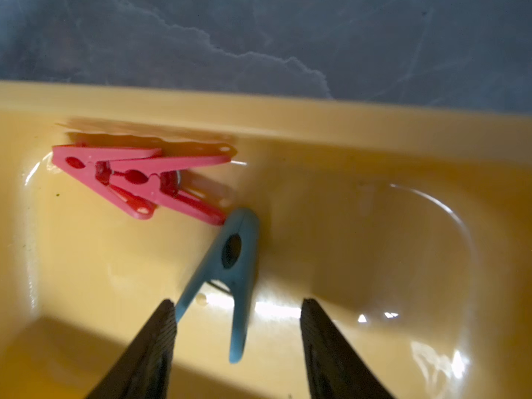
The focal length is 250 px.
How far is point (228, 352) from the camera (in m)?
0.12
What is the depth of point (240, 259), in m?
0.10
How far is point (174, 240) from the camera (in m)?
0.12
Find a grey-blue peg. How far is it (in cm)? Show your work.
Location: (241, 285)
Endpoints: (190, 277), (253, 288)
Size in the image = √((253 - 190)² + (288 - 277)²) = 64 px
Actual size ≈ 2.5 cm
Distance from the camera = focal length × actual size / size in the image = 250 × 2.5 / 64 = 9.8 cm
